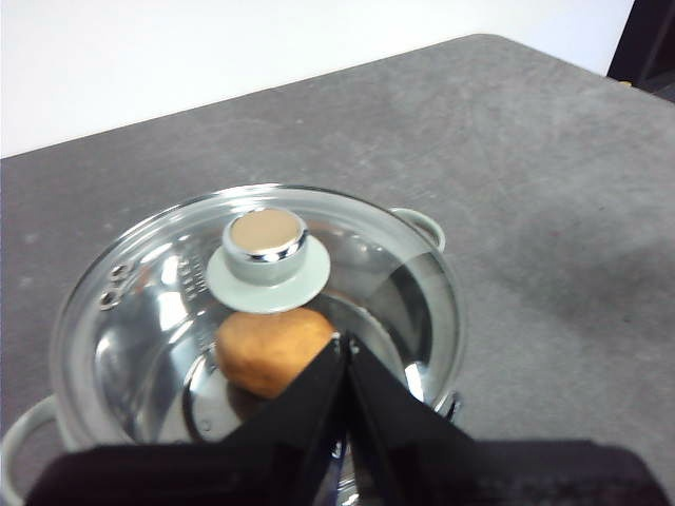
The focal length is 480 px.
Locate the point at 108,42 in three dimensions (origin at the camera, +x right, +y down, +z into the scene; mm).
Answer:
(-321, -286, 650)

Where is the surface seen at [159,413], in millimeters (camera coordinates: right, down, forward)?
(-126, 109, 326)

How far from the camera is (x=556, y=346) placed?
44.3 cm

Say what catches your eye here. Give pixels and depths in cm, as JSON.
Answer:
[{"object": "orange-brown potato", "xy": [272, 351], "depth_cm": 30.6}, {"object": "pot", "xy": [159, 316], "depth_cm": 33.6}]

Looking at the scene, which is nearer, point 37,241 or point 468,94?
point 37,241

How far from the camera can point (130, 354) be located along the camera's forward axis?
1.008 feet

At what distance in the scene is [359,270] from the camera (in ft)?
1.252

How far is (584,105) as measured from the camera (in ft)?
2.624

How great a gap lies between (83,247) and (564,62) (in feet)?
2.944

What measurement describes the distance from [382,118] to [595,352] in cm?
47.2

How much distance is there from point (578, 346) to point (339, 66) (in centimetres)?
66.4

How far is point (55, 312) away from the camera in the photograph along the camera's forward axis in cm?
46.6

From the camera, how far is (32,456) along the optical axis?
363 mm

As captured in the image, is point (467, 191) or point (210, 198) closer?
point (210, 198)

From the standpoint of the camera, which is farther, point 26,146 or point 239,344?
point 26,146

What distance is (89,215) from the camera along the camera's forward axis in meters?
0.573

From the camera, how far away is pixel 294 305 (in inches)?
10.11

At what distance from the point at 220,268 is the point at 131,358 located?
3.71 inches
